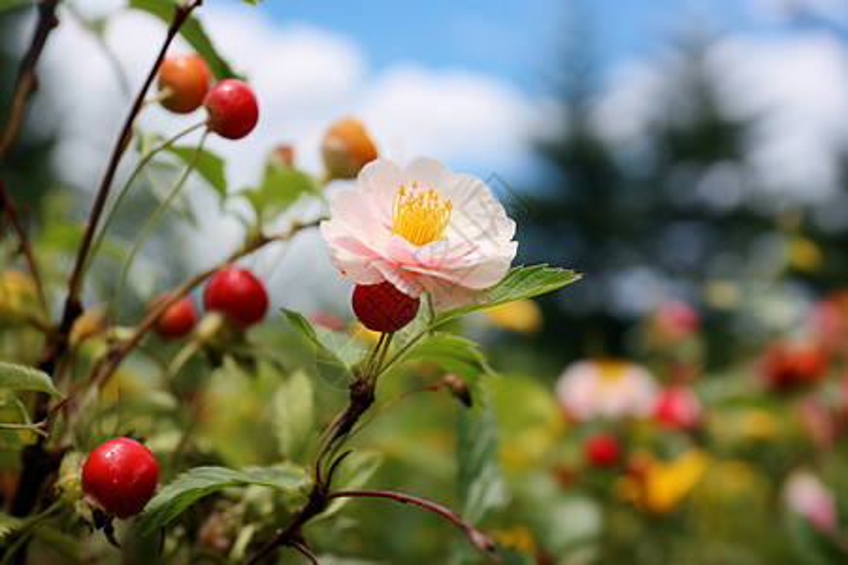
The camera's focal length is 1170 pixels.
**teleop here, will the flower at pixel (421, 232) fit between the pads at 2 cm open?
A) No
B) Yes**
A) No

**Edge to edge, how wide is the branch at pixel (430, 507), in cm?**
0.2 cm.

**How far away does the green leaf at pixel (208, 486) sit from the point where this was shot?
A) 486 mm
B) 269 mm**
B) 269 mm

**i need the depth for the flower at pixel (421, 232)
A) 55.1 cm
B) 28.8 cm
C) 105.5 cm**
B) 28.8 cm

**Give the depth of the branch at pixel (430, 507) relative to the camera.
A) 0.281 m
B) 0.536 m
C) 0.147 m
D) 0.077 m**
A) 0.281 m

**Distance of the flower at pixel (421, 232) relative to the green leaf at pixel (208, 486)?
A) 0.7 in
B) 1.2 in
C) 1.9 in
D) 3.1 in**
D) 3.1 in

